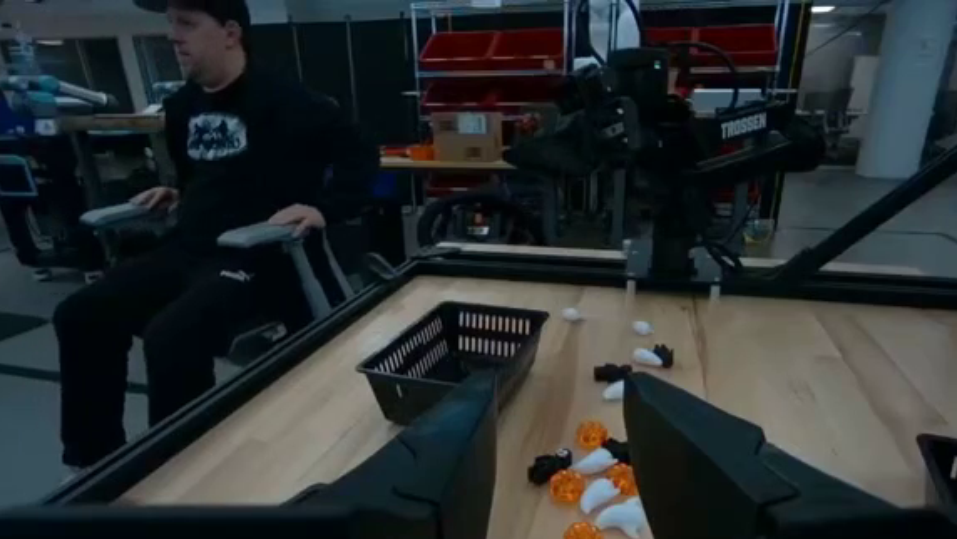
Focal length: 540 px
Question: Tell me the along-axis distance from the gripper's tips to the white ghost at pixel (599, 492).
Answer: 19 cm

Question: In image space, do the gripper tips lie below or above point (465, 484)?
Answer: above

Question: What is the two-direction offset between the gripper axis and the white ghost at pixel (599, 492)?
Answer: 4 cm to the right; 18 cm down

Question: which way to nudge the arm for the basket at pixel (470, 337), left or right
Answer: left

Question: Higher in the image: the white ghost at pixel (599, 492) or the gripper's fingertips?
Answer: the gripper's fingertips

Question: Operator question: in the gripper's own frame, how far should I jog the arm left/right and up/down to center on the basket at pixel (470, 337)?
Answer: 6 cm to the left; 16 cm down

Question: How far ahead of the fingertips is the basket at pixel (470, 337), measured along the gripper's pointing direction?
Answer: 40 cm

